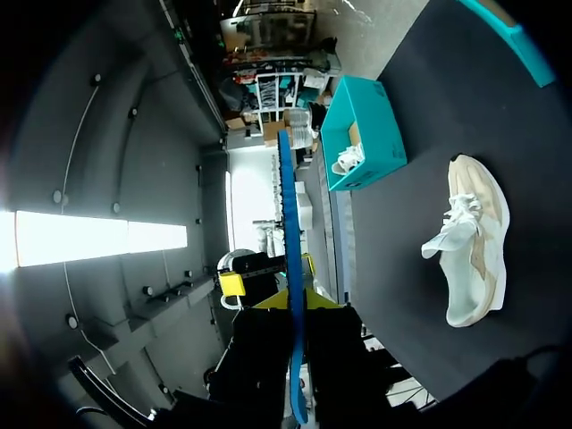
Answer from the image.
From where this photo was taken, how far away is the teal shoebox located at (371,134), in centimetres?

Roughly 42.2 centimetres.

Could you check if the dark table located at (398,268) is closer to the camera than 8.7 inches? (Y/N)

N.

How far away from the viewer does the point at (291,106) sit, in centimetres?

That's 359.8 centimetres.

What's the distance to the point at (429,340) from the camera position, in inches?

Somewhere near 13.1 inches.

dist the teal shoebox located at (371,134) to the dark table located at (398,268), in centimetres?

I get 41.0 centimetres.

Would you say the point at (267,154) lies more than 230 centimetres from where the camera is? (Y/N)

Y.

